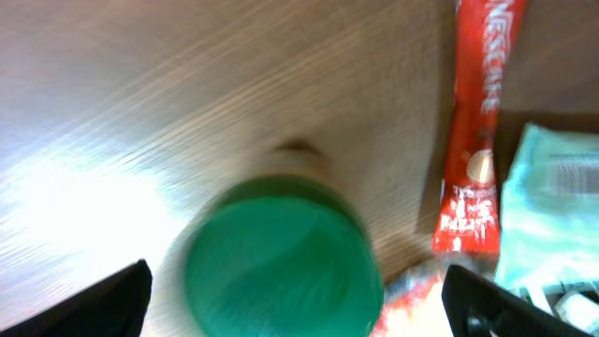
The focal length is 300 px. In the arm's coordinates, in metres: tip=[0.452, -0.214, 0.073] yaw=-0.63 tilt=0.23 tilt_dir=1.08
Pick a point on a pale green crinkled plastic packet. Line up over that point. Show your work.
Pale green crinkled plastic packet: at (549, 196)
Spot straight below the gripper: (296, 278)
Offset right in the picture: about 0.116 m
Offset up in the picture: about 0.012 m
Picture right, in the arm's axes = (cos(yaw), sin(yaw)) = (cos(-0.63), sin(-0.63)) = (0.808, -0.589)
Picture up, in the arm's axes = (-sin(yaw), cos(yaw)) = (0.589, 0.808)
Move = offset right * picture right + offset up * picture up = 0.116 * (0.808, -0.589) + 0.012 * (0.589, 0.808) = (0.101, -0.059) m
Goal = tip + move = (0.452, -0.214) + (0.101, -0.059) = (0.553, -0.273) m
Distance to move = sqrt(0.101^2 + (-0.059)^2) = 0.117 m
Lined up to begin with (within 0.02 m)? 0.117 >= 0.02, so no
